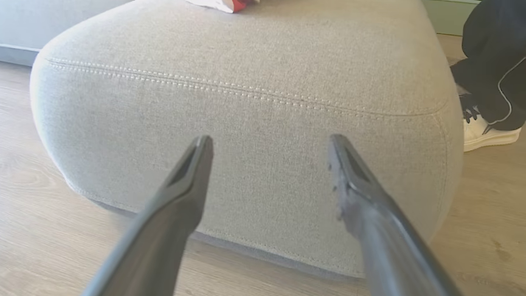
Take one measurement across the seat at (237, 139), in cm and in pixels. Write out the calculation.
True size ≈ 55.7 cm
Endpoints: (70, 187), (452, 80)
Apparent size = √((452 - 70)² + (187 - 80)²) = 397 px
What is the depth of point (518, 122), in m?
0.714
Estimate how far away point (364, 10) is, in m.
0.444
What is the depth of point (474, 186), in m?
0.650
